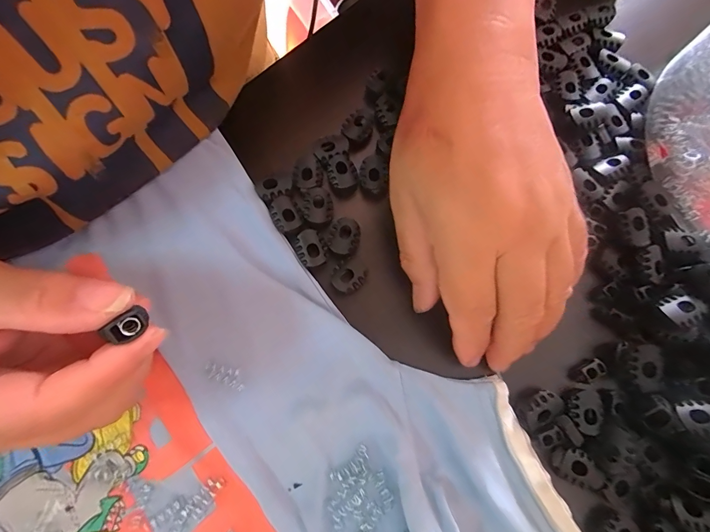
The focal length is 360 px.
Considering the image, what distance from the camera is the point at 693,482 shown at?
0.175 metres

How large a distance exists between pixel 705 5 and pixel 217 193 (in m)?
0.362

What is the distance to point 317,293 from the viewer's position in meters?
0.200

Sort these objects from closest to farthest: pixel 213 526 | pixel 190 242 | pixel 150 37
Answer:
pixel 150 37 < pixel 213 526 < pixel 190 242

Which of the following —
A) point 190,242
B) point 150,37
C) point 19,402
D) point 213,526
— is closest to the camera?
point 19,402

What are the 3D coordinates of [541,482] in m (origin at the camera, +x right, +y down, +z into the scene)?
(0.092, 0.107, 0.178)

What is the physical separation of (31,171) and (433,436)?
0.222 meters

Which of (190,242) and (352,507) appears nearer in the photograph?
(352,507)

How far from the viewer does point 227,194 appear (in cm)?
21.0

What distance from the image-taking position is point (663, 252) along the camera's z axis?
0.639 feet

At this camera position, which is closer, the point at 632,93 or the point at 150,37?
the point at 150,37

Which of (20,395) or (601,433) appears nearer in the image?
(20,395)

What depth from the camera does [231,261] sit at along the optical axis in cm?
20.0

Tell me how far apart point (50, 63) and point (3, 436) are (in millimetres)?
140

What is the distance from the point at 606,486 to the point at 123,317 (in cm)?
23.4

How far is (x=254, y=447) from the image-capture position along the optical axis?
0.182 m

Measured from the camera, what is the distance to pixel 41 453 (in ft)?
0.580

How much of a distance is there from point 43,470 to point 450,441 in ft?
0.657

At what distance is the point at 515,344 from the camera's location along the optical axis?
0.548 feet

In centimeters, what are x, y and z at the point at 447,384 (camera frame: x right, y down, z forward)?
(4.8, 6.1, 18.6)

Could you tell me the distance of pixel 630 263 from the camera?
196mm

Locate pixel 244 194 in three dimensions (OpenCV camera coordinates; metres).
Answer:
(-0.065, -0.042, 0.210)

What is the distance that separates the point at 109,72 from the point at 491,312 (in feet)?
0.635
